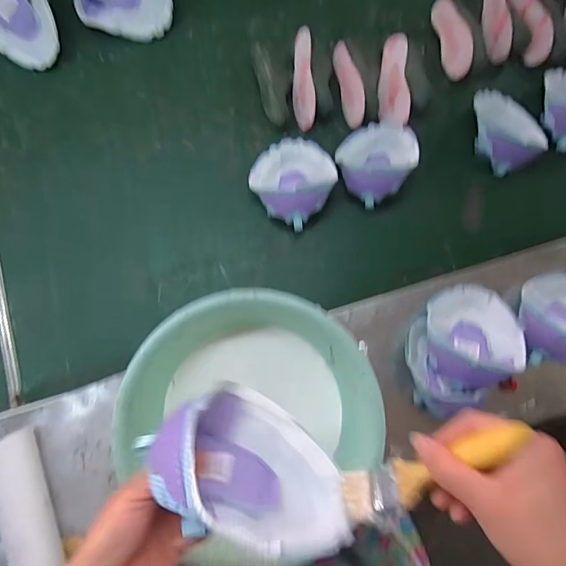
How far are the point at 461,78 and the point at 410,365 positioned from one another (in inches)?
19.23

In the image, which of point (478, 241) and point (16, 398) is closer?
point (16, 398)

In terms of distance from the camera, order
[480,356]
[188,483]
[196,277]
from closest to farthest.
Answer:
[188,483], [480,356], [196,277]

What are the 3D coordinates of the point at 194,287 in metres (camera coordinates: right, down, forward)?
(-0.138, 0.006, 0.651)

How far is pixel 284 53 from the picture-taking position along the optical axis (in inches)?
27.38

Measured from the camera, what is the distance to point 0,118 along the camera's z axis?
677mm

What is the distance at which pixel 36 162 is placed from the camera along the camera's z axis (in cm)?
66.8

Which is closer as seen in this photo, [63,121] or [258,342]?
[258,342]

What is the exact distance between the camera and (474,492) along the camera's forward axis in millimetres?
262

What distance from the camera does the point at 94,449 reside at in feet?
1.91

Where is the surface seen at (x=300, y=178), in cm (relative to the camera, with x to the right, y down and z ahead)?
(2.8, -16.7, 66.4)

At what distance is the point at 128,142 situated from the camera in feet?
2.22

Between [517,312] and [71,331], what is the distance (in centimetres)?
66.8

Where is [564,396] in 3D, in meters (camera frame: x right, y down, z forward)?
(0.408, 0.165, 0.606)

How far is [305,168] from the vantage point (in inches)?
25.88

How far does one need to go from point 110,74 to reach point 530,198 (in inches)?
28.97

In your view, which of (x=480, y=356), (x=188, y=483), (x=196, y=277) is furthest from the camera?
(x=196, y=277)

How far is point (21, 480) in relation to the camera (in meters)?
0.56

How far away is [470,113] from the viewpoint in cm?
66.8

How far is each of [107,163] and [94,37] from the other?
0.719ft

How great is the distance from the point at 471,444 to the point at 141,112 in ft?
2.18

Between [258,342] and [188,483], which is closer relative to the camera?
[188,483]

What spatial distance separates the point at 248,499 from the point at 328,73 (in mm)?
631
